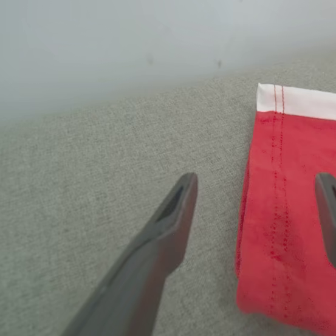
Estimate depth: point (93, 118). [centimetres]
20.6

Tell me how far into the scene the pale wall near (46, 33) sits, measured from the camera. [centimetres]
30.6

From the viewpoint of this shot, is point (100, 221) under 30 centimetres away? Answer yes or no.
yes

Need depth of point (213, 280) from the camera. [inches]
4.9

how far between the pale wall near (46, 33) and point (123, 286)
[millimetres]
298

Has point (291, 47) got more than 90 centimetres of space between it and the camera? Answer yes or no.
no

